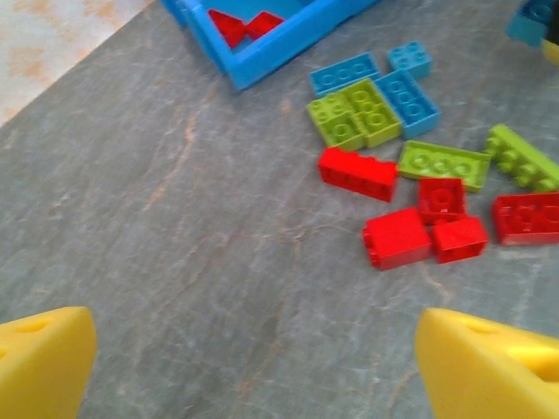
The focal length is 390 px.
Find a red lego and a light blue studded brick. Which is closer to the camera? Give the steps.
Red lego: at (532, 219), depth ≈ 27.3 cm
Light blue studded brick: at (419, 114), depth ≈ 34.2 cm
Compare the depths: 27.3 < 34.2
Closer: red lego
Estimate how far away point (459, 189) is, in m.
0.30
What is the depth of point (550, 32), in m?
0.27
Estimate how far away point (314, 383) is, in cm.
28.3
